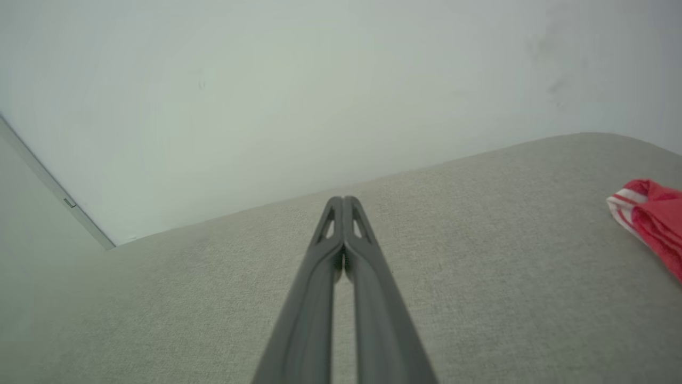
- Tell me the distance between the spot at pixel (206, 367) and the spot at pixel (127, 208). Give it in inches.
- approximately 32.9 inches
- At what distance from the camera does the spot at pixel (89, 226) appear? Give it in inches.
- approximately 34.3 inches
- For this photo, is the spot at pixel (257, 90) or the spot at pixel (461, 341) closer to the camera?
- the spot at pixel (461, 341)
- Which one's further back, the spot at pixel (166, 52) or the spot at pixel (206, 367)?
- the spot at pixel (166, 52)
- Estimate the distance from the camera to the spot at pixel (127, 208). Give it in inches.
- approximately 32.8 inches
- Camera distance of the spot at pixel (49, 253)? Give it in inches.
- approximately 29.5 inches
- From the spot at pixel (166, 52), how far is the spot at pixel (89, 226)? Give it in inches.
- approximately 27.9 inches
